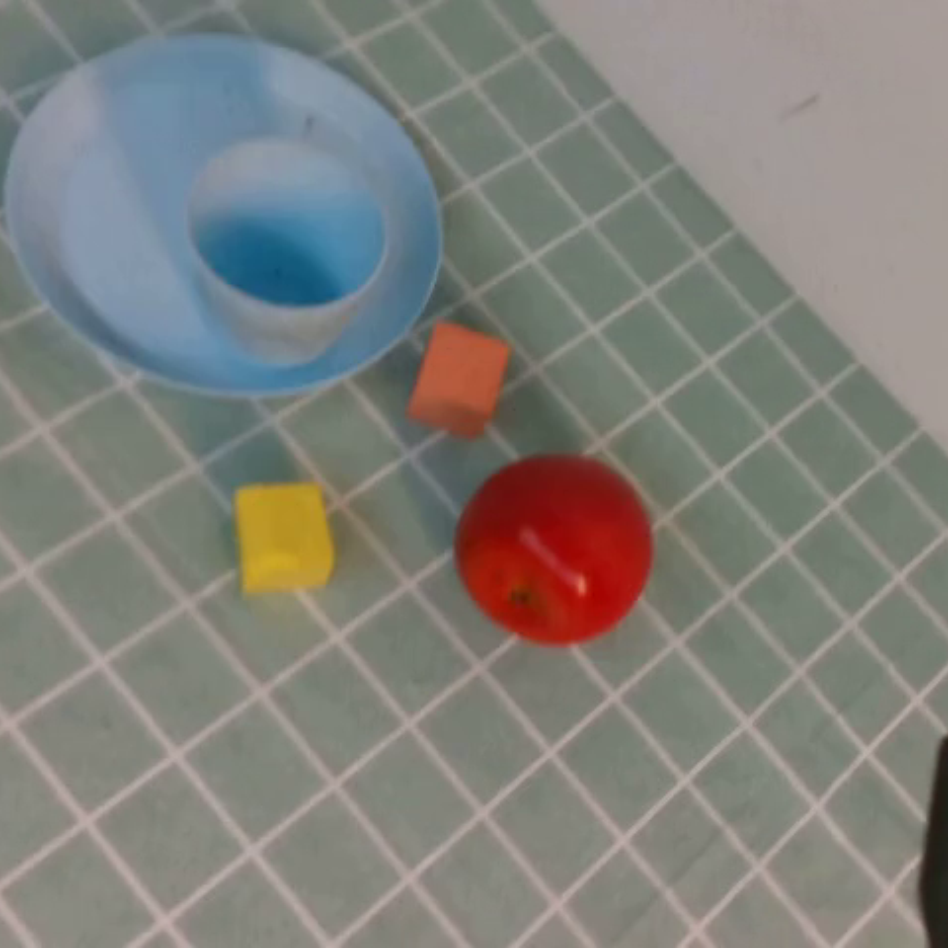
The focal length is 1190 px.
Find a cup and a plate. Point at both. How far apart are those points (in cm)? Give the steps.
Cup: at (287, 245), depth ~ 56.3 cm
Plate: at (83, 176), depth ~ 54.7 cm
Gap in the image plane ~ 9.3 cm
Depth gap = 56.3 - 54.7 = 1.6 cm
Distance = sqrt(gap in the image plane**2 + depth gap**2) = sqrt(9.3**2 + 1.6**2) = 9.4 cm
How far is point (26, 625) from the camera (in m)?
0.476
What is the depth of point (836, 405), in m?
0.631
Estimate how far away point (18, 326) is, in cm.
51.7
